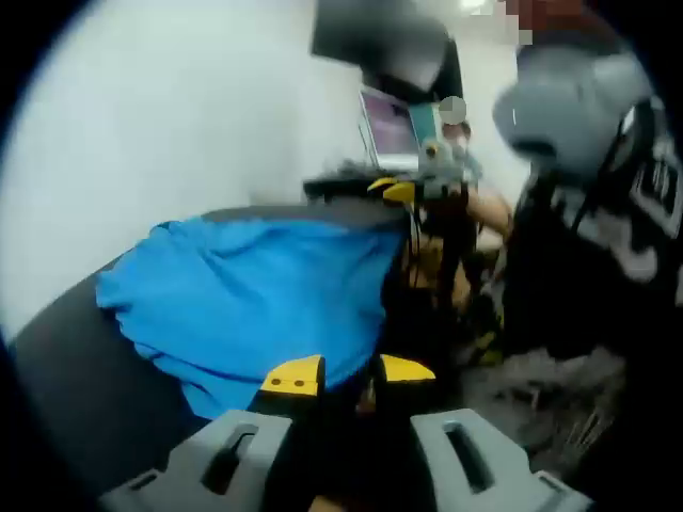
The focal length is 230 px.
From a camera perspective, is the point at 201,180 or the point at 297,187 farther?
the point at 297,187

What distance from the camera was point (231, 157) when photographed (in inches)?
30.92

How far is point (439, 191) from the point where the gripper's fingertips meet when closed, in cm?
29.2

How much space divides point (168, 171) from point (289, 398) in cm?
79.5

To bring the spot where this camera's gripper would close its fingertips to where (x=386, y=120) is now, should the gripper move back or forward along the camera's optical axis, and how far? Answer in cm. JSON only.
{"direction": "forward", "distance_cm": 50.4}

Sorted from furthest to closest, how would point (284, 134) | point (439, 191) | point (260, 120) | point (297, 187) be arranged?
point (297, 187)
point (284, 134)
point (260, 120)
point (439, 191)

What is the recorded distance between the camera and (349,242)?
34.4 cm

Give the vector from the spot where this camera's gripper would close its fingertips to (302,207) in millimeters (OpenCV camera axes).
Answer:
(-123, -192, 504)

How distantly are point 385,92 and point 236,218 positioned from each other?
680 mm

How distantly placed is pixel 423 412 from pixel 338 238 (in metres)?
0.31

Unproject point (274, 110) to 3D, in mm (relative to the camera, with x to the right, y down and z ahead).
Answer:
(-375, -764, 958)

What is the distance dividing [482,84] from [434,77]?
1.11 meters

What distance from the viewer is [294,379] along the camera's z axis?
0.08m

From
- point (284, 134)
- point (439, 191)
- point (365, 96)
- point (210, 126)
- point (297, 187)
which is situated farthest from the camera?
point (297, 187)

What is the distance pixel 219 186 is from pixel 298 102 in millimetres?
772

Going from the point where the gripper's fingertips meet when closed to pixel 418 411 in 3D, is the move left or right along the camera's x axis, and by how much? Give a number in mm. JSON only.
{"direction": "right", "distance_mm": 28}

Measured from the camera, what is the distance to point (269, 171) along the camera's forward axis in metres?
1.04

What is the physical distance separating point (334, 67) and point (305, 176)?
3.538ft

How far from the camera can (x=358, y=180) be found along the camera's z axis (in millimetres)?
1312

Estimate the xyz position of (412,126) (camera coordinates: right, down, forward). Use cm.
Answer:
(26.8, -53.1, 78.4)

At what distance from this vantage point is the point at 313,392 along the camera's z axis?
3.00 inches

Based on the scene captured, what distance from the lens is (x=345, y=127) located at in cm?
177.6

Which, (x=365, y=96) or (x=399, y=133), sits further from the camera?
(x=399, y=133)

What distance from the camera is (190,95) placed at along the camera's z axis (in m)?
0.50

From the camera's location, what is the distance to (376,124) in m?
0.58

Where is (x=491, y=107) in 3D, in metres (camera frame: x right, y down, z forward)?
(1.134, -1.173, 1.206)

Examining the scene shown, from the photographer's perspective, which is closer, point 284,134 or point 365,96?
point 365,96
